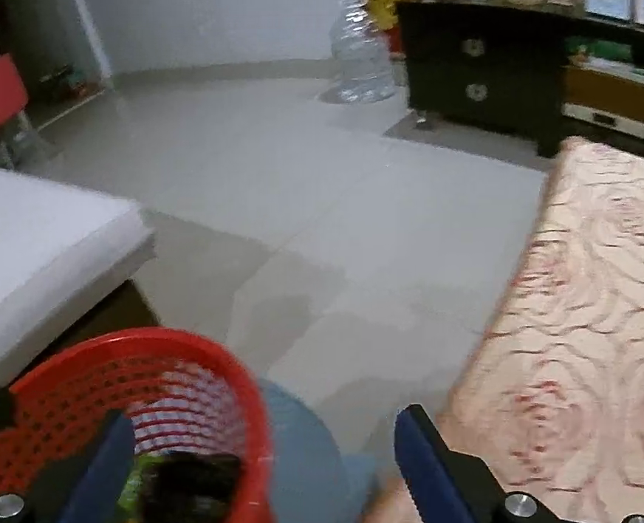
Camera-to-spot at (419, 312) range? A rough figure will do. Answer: 867 mm
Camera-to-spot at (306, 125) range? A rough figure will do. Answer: 1660 mm
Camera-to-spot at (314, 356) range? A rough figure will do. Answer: 827 mm
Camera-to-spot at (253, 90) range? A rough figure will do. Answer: 2150 mm
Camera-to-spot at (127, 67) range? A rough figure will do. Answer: 3024 mm
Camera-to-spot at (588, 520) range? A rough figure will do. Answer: 189 mm
